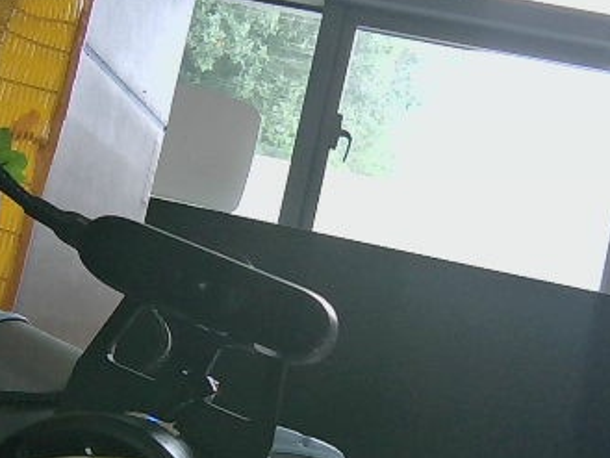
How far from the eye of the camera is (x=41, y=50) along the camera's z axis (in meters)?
0.806

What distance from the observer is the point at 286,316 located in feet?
0.969

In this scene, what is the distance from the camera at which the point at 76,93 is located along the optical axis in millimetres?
999

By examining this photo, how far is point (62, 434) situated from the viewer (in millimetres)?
279

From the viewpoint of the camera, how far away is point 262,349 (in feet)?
0.977

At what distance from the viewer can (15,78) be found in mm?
794

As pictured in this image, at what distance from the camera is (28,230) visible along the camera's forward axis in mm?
792

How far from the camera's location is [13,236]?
782 mm

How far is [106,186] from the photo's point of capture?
3.794 feet
